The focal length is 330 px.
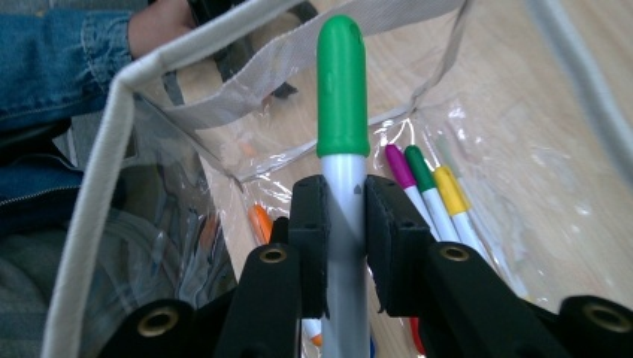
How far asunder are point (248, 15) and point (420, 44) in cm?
28.2

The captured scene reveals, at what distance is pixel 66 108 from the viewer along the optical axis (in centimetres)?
34.3

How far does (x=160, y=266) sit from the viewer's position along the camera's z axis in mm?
337

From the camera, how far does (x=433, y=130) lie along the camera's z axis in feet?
1.07

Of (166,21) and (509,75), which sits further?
(509,75)

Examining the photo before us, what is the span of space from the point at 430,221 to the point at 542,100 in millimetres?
179

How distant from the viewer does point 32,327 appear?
25.1 cm

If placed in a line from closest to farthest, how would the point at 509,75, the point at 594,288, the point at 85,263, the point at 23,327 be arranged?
the point at 85,263
the point at 23,327
the point at 594,288
the point at 509,75

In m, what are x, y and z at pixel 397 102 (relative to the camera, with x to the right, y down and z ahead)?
(0.085, -0.080, 0.338)

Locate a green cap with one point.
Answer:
[342, 90]

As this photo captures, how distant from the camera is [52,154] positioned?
0.39 m

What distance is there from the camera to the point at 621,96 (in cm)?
32.5

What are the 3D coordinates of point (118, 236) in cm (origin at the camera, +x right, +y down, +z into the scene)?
(-20.9, 6.1, 34.2)

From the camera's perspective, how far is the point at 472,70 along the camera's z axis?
1.123 ft

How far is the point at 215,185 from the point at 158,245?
0.329 ft

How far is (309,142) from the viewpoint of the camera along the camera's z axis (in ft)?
1.08

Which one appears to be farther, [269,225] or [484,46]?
[484,46]

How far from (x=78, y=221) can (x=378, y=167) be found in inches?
9.99
